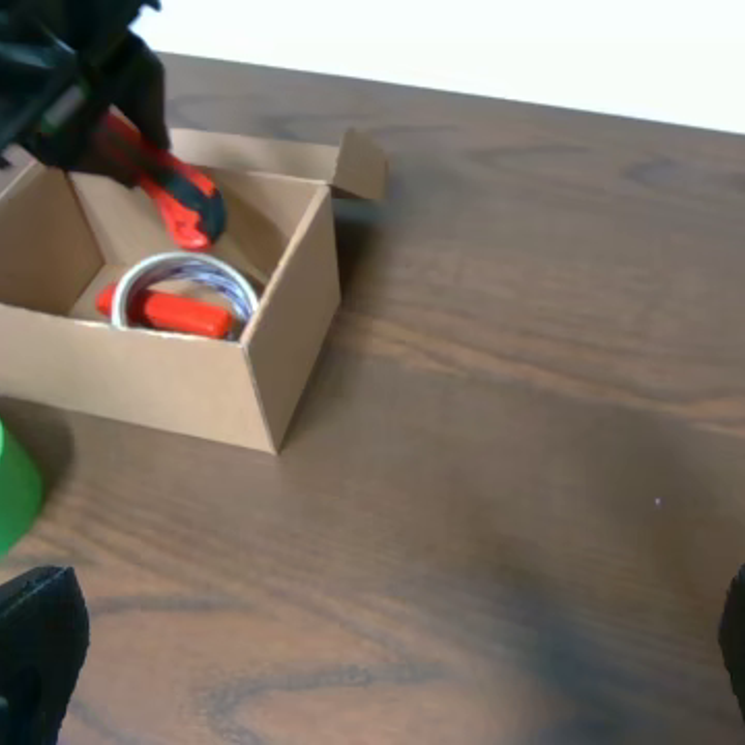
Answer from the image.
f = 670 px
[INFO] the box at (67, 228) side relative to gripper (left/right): Left
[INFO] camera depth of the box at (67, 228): 18.0 inches
